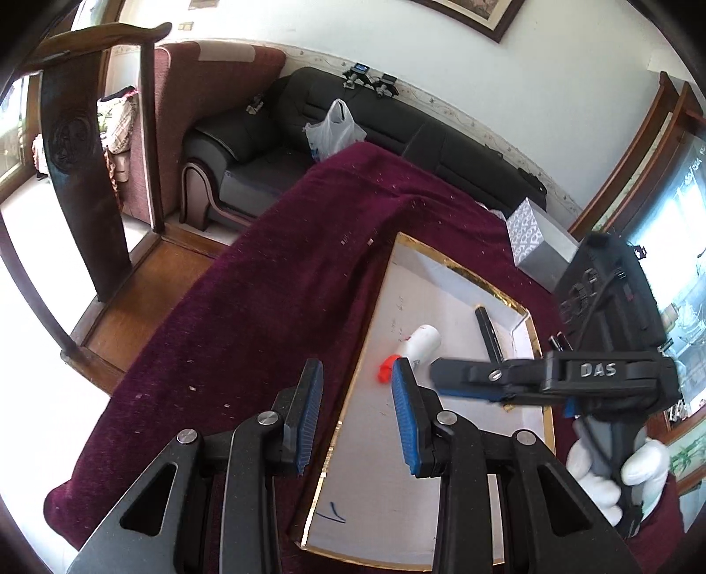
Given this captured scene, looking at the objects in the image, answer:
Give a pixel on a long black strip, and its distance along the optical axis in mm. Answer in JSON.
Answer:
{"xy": [488, 329], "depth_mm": 308}

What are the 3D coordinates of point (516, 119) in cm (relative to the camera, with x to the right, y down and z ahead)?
(102.6, -113.2, 121.0)

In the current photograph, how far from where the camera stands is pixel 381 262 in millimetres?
303

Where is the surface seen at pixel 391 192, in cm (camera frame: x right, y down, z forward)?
(6.8, -19.3, 46.5)

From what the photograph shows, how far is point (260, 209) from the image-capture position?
1064 millimetres

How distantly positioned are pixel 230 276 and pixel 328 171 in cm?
28.0

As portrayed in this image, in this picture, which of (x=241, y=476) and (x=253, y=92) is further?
(x=253, y=92)

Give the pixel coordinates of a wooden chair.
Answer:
(84, 177)

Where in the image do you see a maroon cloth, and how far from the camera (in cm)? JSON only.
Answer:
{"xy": [265, 287], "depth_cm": 22.0}

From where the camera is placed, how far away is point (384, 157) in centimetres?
59.6

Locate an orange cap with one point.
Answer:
[385,369]

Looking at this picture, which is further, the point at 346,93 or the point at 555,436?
the point at 346,93

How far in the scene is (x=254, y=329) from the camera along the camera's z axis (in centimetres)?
19.3

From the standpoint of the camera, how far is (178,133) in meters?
0.825

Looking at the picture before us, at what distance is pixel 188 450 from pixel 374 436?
0.497ft

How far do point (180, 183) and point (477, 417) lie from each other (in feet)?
4.763

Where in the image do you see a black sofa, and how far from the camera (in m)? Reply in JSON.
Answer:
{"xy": [397, 124], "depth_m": 1.225}

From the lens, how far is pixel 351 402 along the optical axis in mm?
194

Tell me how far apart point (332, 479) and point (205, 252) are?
575mm

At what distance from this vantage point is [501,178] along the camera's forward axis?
1312 millimetres

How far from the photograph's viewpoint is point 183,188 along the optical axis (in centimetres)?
105.1

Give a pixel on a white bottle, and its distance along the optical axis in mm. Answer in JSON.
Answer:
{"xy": [422, 345], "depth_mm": 232}

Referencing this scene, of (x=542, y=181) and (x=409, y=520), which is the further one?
(x=542, y=181)
